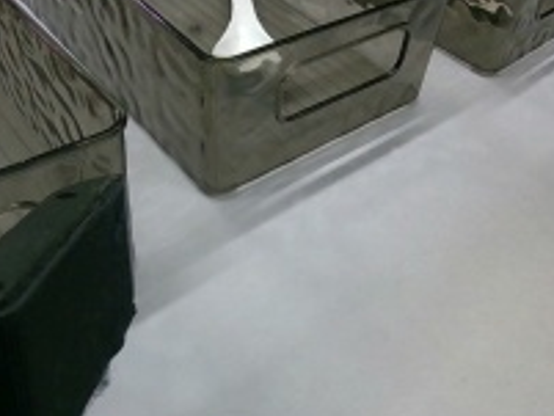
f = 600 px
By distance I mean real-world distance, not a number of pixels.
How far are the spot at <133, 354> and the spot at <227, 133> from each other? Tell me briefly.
9.5 centimeters
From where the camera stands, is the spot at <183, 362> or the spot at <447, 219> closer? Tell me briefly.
The spot at <183, 362>, by the look of it.
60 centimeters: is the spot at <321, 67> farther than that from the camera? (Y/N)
N.
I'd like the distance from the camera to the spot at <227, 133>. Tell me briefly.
The spot at <227, 133> sits about 25.5 centimeters away.
